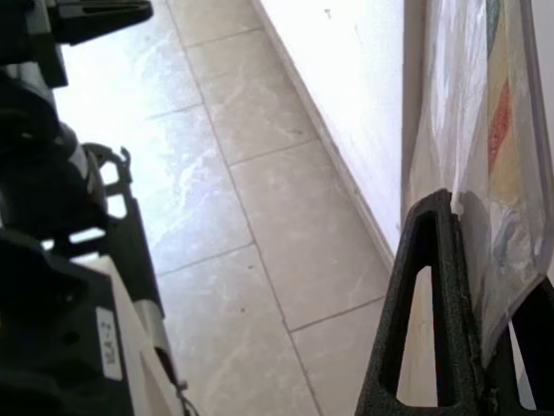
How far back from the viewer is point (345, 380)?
4.978 feet

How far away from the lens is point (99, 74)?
2.374 metres

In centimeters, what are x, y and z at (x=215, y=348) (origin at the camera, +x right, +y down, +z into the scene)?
(-14.4, 34.8, 163.6)

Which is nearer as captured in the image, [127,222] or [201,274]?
[127,222]

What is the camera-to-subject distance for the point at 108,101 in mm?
2283

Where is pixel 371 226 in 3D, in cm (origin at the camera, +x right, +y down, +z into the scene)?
(25.7, 5.2, 173.0)

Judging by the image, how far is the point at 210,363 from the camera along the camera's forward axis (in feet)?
5.287

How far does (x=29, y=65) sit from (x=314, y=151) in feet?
4.898

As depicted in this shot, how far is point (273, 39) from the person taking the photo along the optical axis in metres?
2.365

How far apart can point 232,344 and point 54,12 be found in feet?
3.931

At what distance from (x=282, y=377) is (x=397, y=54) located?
824mm

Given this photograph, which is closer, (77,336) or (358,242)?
(77,336)

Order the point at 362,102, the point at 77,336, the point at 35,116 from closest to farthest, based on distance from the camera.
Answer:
the point at 77,336 < the point at 35,116 < the point at 362,102

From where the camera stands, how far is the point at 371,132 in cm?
147.6

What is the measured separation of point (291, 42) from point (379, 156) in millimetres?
783

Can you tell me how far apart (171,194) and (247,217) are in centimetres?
25.1

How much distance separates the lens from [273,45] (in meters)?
2.376

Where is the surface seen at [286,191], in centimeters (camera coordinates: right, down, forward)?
(3.6, -4.8, 195.0)

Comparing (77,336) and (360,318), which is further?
(360,318)

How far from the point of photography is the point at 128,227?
0.685m

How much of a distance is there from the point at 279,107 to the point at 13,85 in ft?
5.417

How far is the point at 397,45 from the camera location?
111.8cm

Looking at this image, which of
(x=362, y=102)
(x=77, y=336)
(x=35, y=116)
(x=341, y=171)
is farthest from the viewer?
(x=341, y=171)
